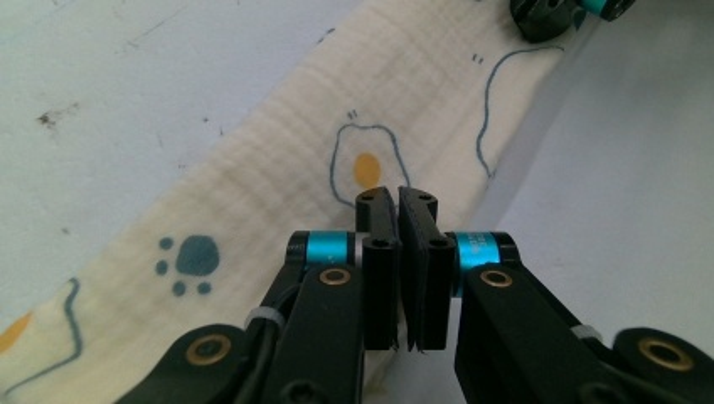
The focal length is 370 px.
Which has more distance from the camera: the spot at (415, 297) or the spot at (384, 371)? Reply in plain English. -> I'd go with the spot at (384, 371).
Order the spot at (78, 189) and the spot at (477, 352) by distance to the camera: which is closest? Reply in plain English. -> The spot at (477, 352) is closest.
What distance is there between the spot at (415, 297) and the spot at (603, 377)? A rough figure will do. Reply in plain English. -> It comes to 4 cm.
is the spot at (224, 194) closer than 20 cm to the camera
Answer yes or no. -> Yes
